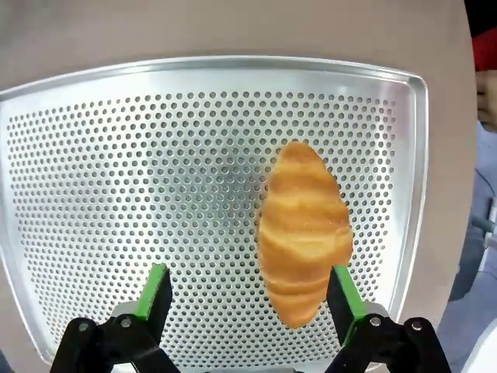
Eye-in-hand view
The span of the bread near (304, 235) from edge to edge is 0.065 m.
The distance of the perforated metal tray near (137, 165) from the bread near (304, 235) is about 0.135 m.
